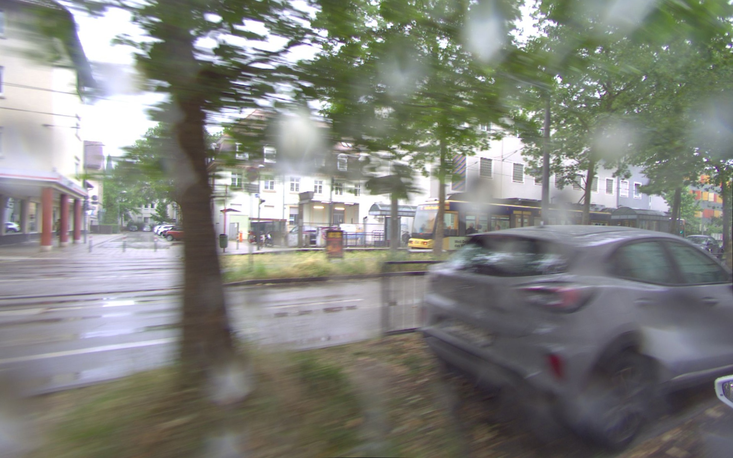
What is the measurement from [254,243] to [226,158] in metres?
7.01

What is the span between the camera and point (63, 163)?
71.4 ft

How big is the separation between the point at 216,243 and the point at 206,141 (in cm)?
78

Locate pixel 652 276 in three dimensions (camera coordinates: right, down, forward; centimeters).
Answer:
(223, 34, 296)

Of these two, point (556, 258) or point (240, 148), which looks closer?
point (556, 258)

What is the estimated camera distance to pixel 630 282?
9.26 feet

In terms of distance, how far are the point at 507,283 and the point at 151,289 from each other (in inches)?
324

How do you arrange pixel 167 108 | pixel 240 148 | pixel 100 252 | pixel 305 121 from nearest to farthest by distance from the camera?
pixel 167 108 < pixel 305 121 < pixel 240 148 < pixel 100 252

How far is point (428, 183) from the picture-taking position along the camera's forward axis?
92.2 ft

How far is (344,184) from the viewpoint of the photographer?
3.97 meters

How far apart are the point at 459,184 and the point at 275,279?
22.4 m

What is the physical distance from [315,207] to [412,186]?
90.3 ft

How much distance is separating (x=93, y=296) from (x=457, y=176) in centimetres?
2577

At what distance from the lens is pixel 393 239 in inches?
555

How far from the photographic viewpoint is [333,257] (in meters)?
12.3

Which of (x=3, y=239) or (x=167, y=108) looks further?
(x=3, y=239)

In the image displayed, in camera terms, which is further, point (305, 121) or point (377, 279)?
point (377, 279)

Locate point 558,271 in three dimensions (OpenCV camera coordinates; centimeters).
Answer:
(135, 27, 268)

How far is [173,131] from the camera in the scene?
264 centimetres

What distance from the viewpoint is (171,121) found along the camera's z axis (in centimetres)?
264

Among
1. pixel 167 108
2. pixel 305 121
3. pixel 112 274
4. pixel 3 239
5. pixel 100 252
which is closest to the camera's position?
pixel 167 108

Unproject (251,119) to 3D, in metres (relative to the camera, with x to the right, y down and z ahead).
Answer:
(-1.14, -1.05, 3.65)

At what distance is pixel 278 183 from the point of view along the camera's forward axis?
3968mm
